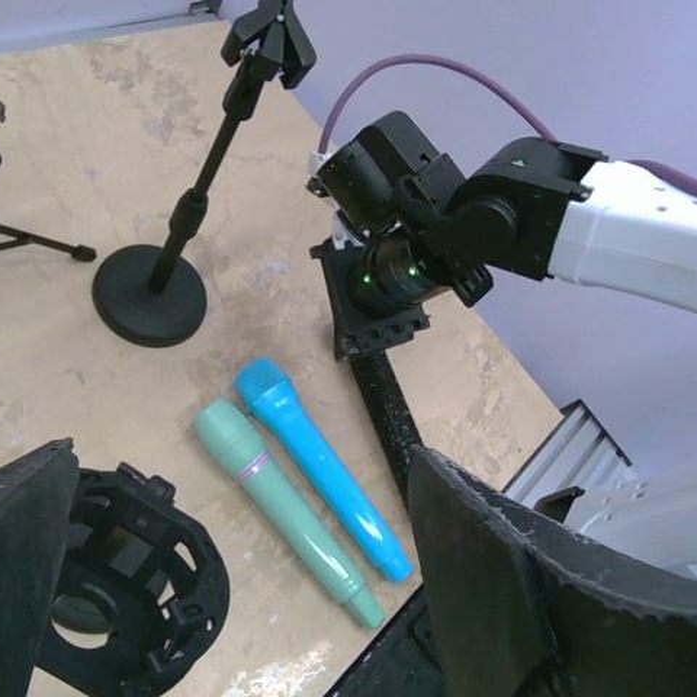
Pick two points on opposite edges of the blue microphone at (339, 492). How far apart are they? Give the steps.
Physical size ≈ 23.7 cm
Edge pixels: (248, 364), (402, 579)
Size in pixels = √((402 − 248)² + (579 − 364)²) = 264 px
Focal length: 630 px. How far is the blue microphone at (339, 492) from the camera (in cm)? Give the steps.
Distance = focal length × physical size / size in pixels = 630 × 23.7 / 264 = 56.6 cm
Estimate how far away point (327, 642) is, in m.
0.52
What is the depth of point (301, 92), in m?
0.88
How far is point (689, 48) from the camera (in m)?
0.56
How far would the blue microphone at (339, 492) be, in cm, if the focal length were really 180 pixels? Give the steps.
Distance = focal length × physical size / size in pixels = 180 × 23.7 / 264 = 16.2 cm
